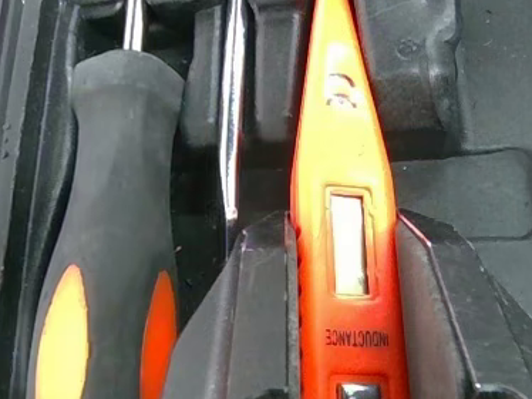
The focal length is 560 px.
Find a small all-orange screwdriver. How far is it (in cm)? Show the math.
Location: (339, 230)
Opposite edges: (295, 227), (396, 224)
Apparent span = √((396 − 295)² + (227 − 224)²) = 101 px
True span ≈ 1.6 cm
Depth = focal length × true span ÷ apparent span = 560 × 1.6 ÷ 101 = 8.9 cm
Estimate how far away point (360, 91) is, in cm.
10.5
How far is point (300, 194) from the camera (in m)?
0.093
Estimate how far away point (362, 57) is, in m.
0.113
